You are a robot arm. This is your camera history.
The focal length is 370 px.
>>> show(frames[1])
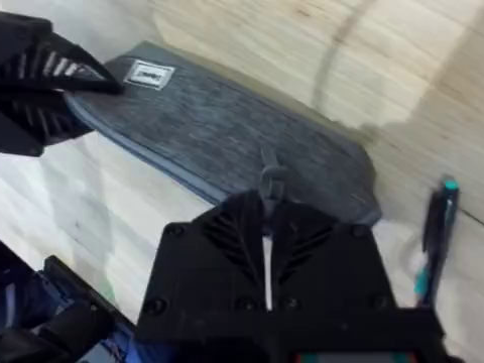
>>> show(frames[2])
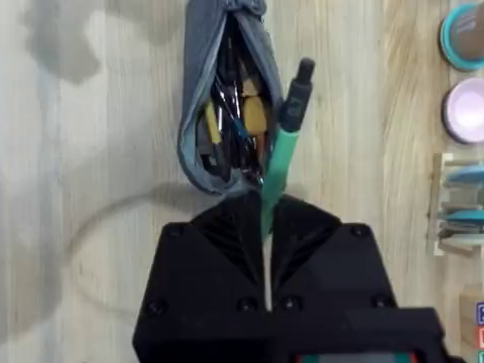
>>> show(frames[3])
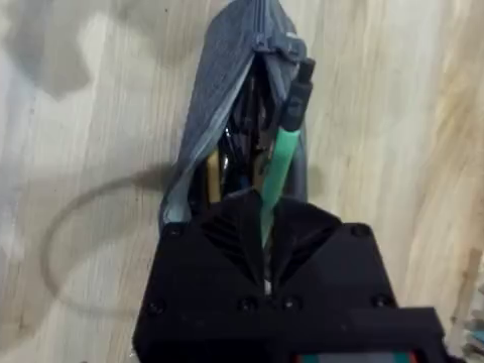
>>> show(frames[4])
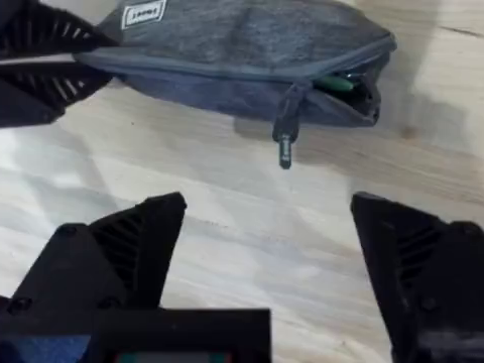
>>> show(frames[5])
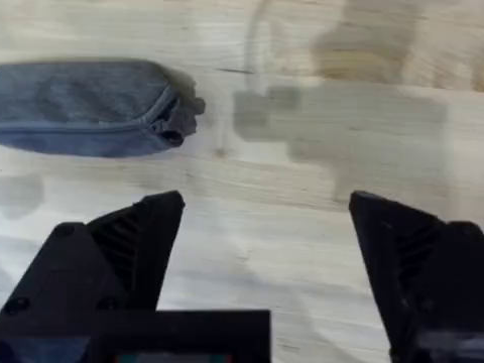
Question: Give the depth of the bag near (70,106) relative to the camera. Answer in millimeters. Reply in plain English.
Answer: About 312 mm.

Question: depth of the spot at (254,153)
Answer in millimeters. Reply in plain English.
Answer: The depth is 377 mm.

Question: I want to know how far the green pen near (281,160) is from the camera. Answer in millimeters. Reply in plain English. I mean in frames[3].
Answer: The camera is 190 mm from the green pen near (281,160).

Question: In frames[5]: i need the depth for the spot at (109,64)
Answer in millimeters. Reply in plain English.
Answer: Maybe 344 mm.

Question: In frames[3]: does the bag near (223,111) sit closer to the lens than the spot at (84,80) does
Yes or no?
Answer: Yes

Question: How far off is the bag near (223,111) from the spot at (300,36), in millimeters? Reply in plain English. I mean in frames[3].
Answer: Looks like 146 mm.

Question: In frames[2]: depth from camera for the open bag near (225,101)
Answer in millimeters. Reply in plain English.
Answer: The camera is 383 mm from the open bag near (225,101).

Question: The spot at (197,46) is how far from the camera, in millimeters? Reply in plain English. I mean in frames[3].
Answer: Approximately 332 mm.

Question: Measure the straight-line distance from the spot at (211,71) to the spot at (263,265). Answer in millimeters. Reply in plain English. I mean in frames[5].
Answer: That's roughly 222 mm.

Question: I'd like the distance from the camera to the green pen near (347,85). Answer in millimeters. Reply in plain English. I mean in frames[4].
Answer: 249 mm, roughly.

